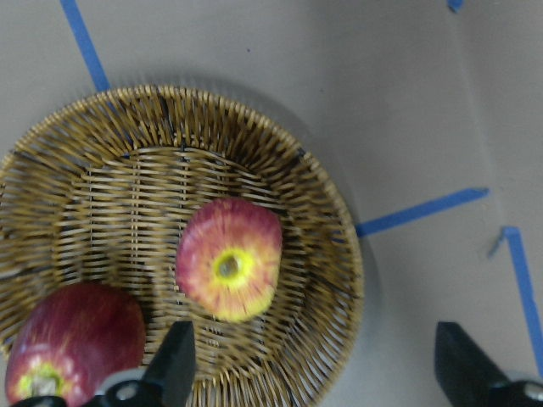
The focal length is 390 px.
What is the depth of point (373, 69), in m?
0.256
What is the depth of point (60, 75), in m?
0.256
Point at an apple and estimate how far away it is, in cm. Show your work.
Position in the image: (229, 250)
Opposite edges: (220, 318), (237, 198)
Apparent size = sqrt((237 - 220)**2 + (318 - 198)**2) = 121 px
Actual size ~ 6.7 cm
Distance from the camera = focal length * actual size / apparent size = 390 * 6.7 / 121 = 21.6 cm
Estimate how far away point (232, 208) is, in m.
0.218
